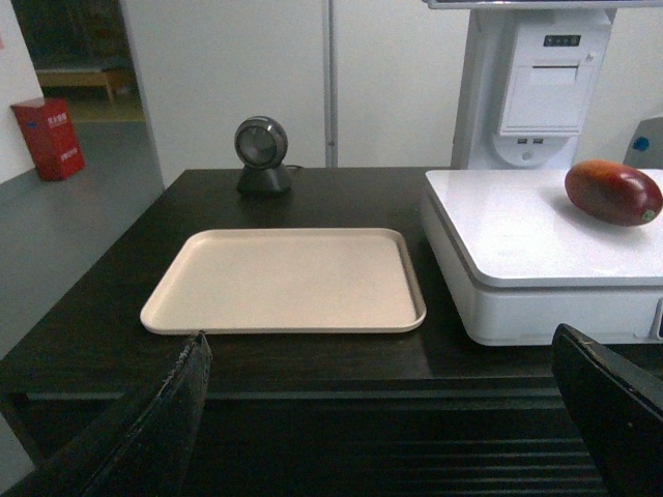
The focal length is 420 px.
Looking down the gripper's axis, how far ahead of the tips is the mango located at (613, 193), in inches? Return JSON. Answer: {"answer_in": 12.1}
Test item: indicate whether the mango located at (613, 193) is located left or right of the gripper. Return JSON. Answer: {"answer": "right"}
